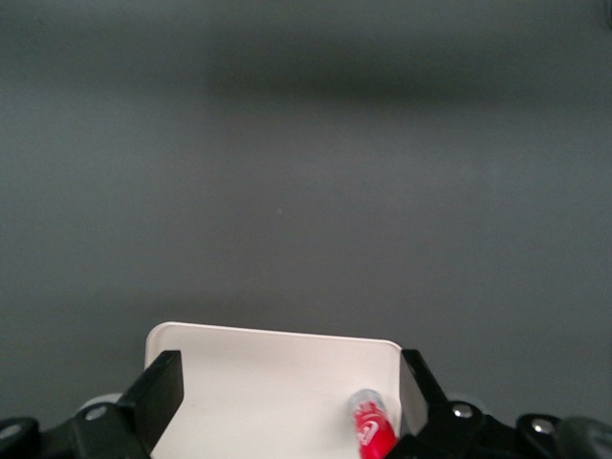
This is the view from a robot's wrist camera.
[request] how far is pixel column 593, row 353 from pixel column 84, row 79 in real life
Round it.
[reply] Straight line: 0.85 m.
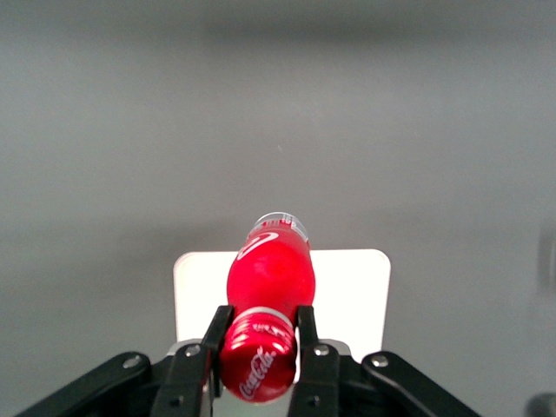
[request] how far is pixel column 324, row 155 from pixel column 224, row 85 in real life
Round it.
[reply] Straight line: 0.19 m.
